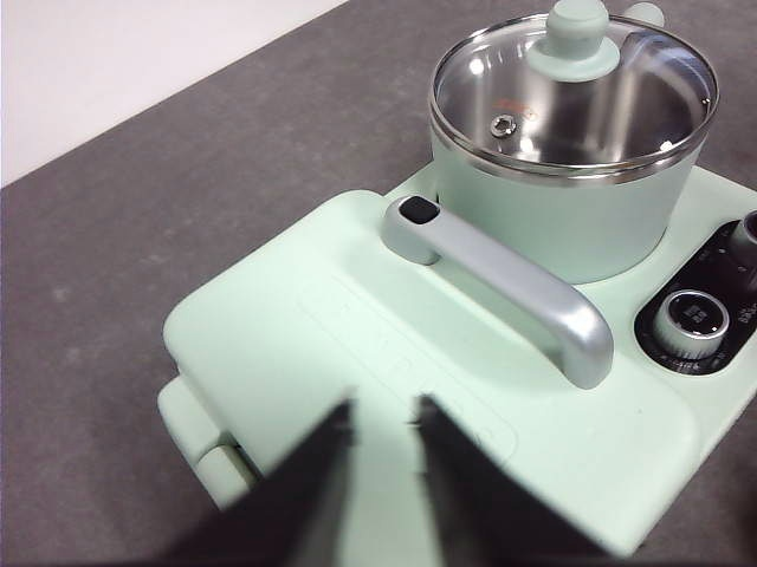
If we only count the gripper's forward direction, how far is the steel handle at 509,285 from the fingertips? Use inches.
around 4.7 inches

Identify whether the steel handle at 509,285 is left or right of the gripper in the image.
right

